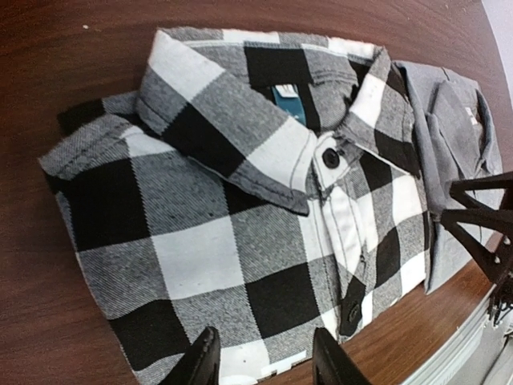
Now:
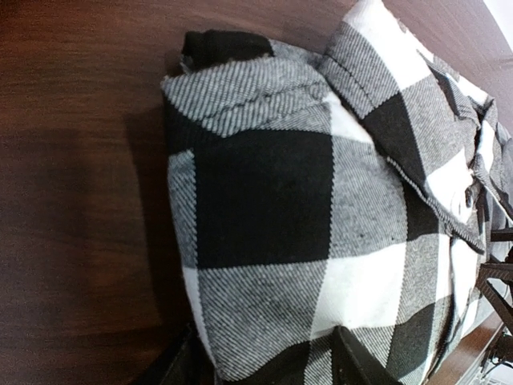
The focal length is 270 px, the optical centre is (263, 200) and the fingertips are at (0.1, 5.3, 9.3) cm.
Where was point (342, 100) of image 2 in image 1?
[145, 127]
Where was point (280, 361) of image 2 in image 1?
[155, 310]
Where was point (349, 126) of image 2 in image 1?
[146, 146]
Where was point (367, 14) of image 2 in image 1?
[157, 52]
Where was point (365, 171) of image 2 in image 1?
[167, 172]
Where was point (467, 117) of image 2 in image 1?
[326, 80]
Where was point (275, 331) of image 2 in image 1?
[139, 288]
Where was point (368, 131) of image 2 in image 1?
[168, 143]
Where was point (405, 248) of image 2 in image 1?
[230, 220]
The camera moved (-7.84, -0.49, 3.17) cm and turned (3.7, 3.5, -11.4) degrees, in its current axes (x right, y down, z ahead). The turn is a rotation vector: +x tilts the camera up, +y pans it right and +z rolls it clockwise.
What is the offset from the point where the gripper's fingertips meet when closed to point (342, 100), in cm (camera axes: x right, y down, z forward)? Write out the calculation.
Match in image 1: (145, 127)
Lens distortion: too large to triangulate
Depth by eye ≈ 8.0 cm
Right of the camera ≈ 2.5 cm
Down from the camera ≈ -3.2 cm
Offset = (right, down, depth) - fingertips = (2.5, -3.2, 8.0) - (0.1, 5.3, 9.3) = (2.4, -8.5, -1.3) cm
Between the fingers? no
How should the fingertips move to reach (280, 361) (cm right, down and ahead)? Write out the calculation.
Match in image 1: (155, 310)
Lens distortion: too large to triangulate
Depth by eye ≈ 7.7 cm
Right of the camera ≈ 0.6 cm
Down from the camera ≈ 5.2 cm
Offset = (right, down, depth) - fingertips = (0.6, 5.2, 7.7) - (0.1, 5.3, 9.3) = (0.5, -0.1, -1.6) cm
Between the fingers? yes
